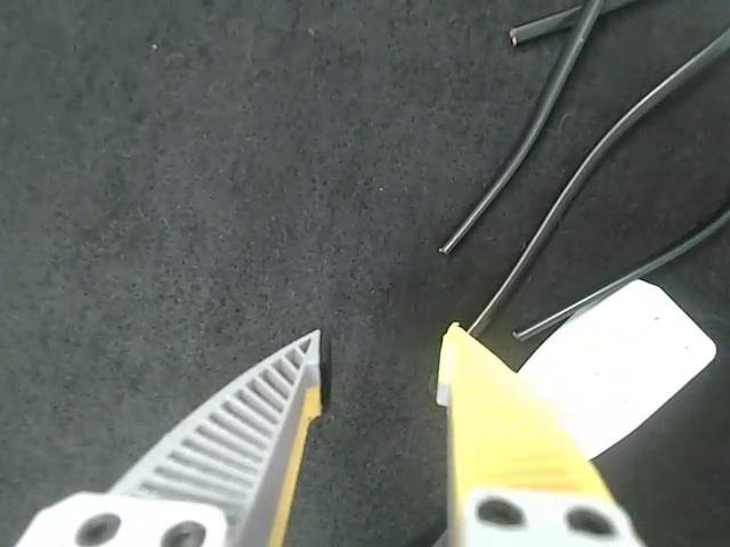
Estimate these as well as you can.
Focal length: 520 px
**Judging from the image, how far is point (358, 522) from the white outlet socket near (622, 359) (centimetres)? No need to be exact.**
10 cm.

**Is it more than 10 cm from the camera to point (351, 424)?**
Yes.

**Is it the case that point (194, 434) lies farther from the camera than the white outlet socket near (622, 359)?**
No.

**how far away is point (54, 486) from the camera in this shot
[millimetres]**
170 mm.

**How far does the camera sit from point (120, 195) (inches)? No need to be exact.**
6 in.

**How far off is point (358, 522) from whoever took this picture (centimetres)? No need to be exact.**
17 cm.

